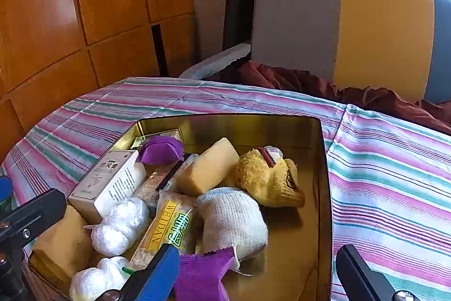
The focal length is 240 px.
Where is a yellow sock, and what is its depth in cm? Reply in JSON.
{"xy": [270, 177], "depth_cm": 22.9}
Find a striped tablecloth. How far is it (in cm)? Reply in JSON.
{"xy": [436, 189], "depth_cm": 26.1}
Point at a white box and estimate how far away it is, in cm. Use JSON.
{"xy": [109, 181], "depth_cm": 22.5}
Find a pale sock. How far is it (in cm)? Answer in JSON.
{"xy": [231, 224], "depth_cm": 18.5}
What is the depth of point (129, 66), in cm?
91.5
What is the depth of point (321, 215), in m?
0.23
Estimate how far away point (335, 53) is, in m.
0.80
